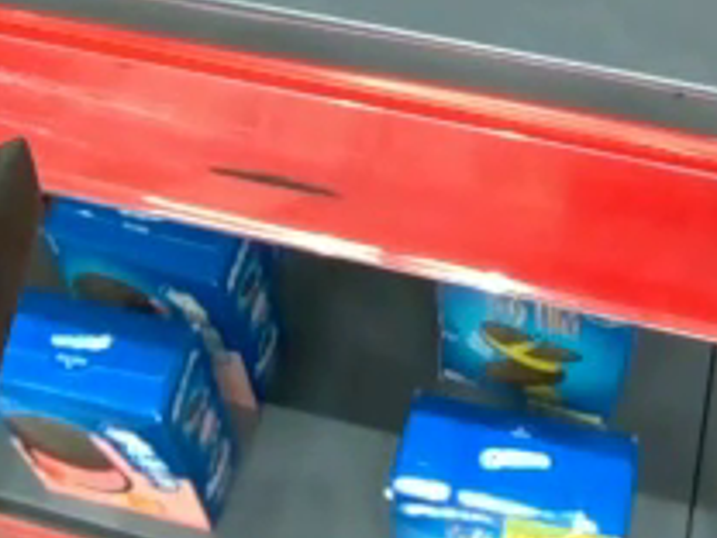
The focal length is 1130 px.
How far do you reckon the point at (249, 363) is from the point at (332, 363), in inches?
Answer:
2.7 inches
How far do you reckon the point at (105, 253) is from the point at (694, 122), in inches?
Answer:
15.7 inches
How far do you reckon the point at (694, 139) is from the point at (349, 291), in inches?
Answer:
20.0 inches
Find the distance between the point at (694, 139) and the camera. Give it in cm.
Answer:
20.9 centimetres
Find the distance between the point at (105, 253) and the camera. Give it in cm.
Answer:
56.1 centimetres
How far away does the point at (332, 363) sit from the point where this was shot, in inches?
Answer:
27.1 inches
